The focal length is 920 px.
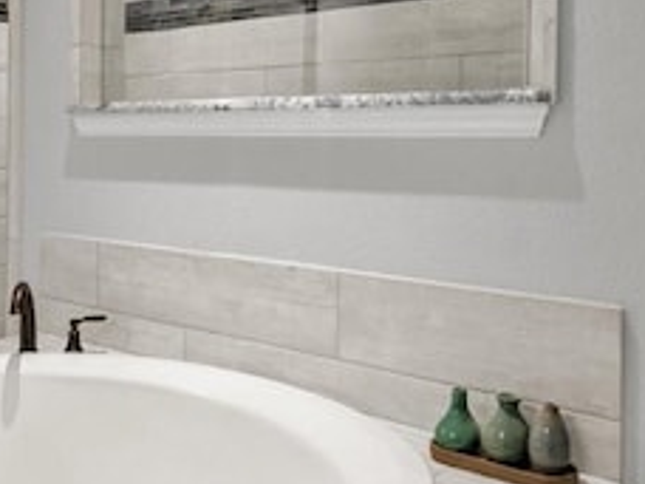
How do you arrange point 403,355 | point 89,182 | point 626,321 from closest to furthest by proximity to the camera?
point 626,321 → point 403,355 → point 89,182

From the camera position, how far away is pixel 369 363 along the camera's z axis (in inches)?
72.8

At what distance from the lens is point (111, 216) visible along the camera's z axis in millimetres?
2396

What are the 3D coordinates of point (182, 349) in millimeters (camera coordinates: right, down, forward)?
(-330, 250, 2218)

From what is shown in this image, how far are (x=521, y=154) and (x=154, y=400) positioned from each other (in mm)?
931

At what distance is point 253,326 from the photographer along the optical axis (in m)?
2.07

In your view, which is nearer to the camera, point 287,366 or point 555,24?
point 555,24

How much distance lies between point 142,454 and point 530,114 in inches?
42.3

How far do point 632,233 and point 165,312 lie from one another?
1184 millimetres

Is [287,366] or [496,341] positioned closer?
[496,341]

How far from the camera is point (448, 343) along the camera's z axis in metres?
1.72

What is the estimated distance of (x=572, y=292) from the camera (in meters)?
1.57

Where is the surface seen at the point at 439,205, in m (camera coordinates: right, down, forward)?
(0.22, -0.07, 1.74)

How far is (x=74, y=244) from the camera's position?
2.48 m

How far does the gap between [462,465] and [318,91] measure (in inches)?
32.2

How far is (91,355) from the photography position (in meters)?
2.19

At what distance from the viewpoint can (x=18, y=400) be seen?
206 centimetres

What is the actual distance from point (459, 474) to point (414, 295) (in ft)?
1.14

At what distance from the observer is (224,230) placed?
84.1 inches

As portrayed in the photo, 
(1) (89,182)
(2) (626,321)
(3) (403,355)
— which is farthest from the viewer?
(1) (89,182)

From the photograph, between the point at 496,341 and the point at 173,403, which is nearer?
the point at 496,341

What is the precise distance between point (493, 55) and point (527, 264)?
388mm

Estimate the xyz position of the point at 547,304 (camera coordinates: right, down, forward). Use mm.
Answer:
(390, 104, 1587)
